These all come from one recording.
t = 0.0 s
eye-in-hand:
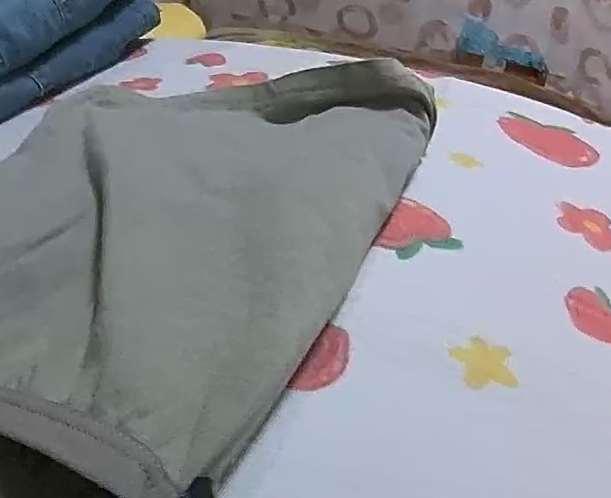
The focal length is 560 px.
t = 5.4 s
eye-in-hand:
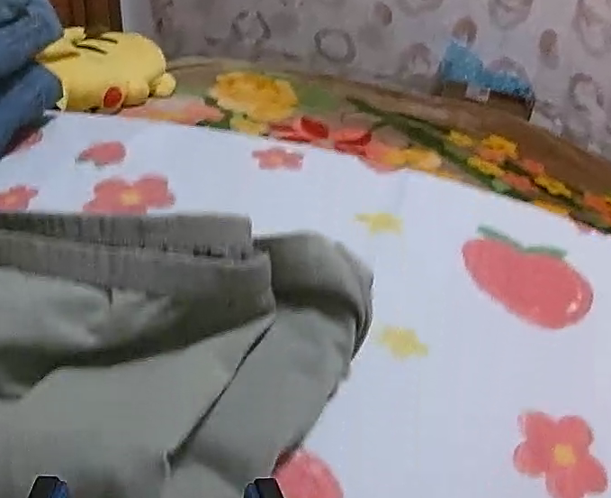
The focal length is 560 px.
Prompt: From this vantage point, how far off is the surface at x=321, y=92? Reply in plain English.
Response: 50.5 inches, roughly.

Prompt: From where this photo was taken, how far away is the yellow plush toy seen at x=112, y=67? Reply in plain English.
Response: 40.5 inches or so.

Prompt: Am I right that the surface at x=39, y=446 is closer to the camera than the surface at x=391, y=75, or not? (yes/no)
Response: yes

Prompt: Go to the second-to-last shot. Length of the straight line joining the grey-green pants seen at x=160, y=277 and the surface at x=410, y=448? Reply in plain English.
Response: Straight line: 3.8 inches.

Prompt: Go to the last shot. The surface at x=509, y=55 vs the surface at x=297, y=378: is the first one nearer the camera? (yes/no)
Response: no

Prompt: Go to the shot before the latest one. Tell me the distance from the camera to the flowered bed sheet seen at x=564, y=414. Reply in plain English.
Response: I'd say 6.9 inches.

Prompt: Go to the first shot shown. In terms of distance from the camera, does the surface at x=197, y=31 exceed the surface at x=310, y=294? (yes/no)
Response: yes

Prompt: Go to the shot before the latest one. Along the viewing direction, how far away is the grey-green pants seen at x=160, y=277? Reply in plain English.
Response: 7.4 inches, roughly.

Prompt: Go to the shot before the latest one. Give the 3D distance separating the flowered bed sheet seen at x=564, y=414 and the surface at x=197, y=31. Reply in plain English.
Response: They're about 48.7 inches apart.

